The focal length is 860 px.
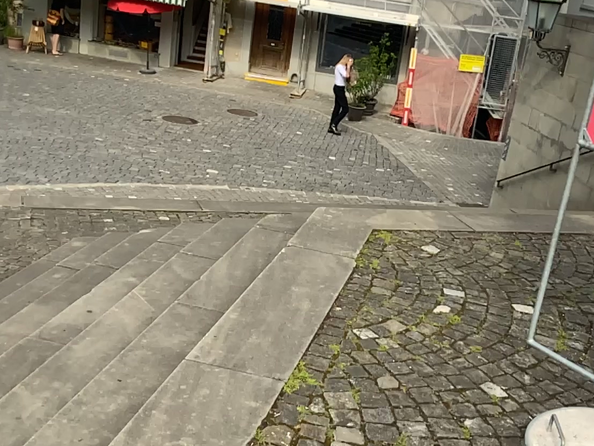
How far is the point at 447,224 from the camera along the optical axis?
193 inches

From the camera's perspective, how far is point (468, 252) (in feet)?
14.6

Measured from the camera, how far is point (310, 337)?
10.5ft

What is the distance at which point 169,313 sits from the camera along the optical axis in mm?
3750

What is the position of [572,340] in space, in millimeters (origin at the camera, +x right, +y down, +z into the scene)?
(1137, 488, 3511)

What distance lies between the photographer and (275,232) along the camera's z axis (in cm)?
476

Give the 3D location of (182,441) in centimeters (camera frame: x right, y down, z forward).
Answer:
(-32, 61, 242)

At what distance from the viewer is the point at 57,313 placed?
4.39 m

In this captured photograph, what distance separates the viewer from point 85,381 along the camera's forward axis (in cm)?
322

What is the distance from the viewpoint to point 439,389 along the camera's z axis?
117 inches

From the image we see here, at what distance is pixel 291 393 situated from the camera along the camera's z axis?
2.79 m

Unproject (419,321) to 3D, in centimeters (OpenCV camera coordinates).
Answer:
(50, 40, 351)
